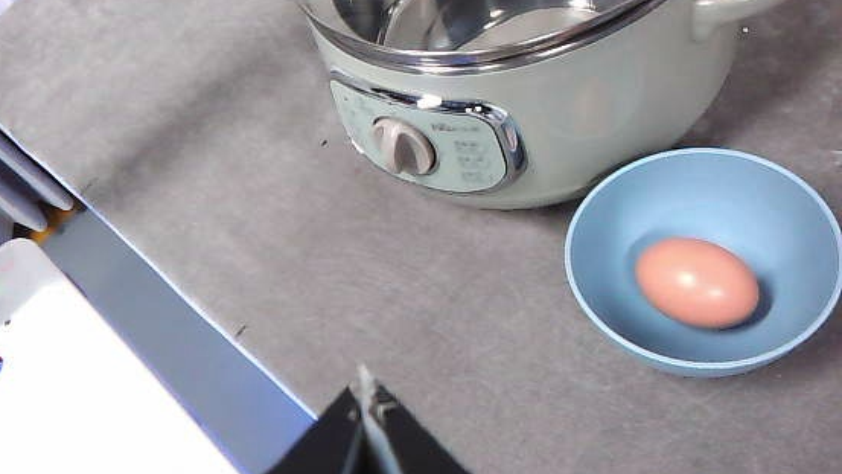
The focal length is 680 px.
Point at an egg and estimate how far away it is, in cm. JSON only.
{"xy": [701, 285], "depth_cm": 34.1}
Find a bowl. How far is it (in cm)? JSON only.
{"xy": [728, 198], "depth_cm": 36.0}
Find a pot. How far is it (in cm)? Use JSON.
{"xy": [515, 51], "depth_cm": 31.2}
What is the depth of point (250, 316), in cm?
46.0
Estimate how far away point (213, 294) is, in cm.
47.8
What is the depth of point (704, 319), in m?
0.34
